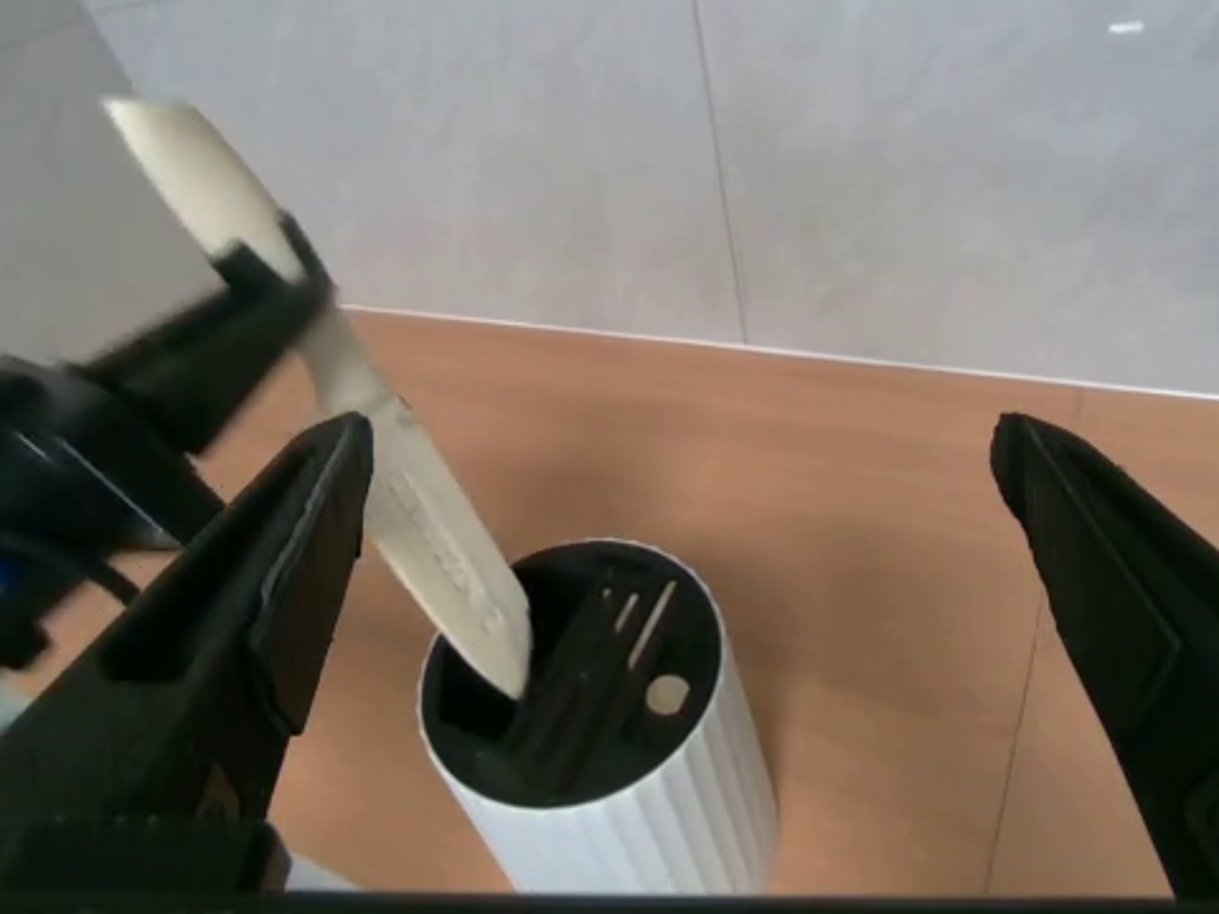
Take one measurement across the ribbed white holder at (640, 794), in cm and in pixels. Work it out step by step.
Real size ≈ 13.4 cm
Edge pixels: (494, 850), (760, 750)
Apparent size = √((760 - 494)² + (850 - 750)²) = 284 px
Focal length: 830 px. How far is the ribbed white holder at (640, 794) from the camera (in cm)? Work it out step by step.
Depth = focal length · real size / apparent size = 830 · 13.4 / 284 = 39.2 cm
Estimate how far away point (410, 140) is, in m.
0.896
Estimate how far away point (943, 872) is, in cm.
46.2
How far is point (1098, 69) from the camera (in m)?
0.560
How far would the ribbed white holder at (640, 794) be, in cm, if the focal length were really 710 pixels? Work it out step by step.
Depth = focal length · real size / apparent size = 710 · 13.4 / 284 = 33.5 cm
